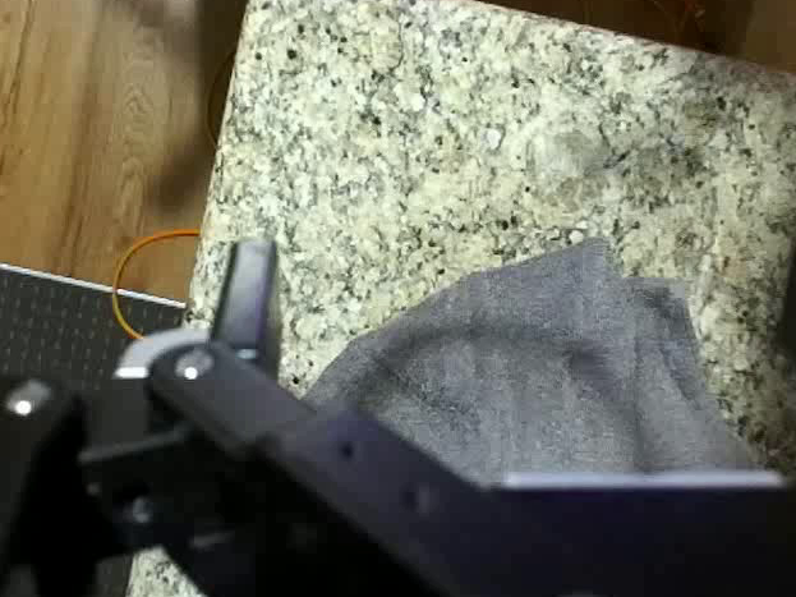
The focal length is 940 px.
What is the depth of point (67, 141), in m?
1.50
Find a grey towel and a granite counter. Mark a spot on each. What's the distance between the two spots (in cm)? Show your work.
Grey towel: at (519, 376), depth ≈ 60.5 cm
Granite counter: at (461, 122), depth ≈ 62.2 cm
Difference across the image ≈ 16.9 cm
Depth difference = 62.2 - 60.5 = 1.7 cm
Straight-line distance = sqrt(difference across the image^2 + depth difference^2) = sqrt(16.9^2 + 1.7^2) = 17.0 cm
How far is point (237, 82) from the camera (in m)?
0.62
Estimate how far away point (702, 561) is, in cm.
8.6
